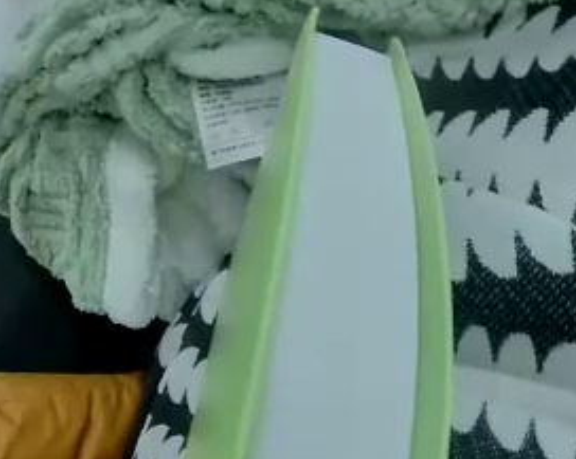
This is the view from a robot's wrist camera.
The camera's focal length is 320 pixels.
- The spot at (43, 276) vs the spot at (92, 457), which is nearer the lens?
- The spot at (92, 457)
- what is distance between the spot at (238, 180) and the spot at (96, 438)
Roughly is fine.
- 0.24m
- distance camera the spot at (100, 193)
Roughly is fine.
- 0.21m
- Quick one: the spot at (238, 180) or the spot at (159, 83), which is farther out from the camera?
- The spot at (238, 180)
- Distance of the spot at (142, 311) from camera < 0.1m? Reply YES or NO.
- NO
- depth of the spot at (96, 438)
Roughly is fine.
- 0.19m
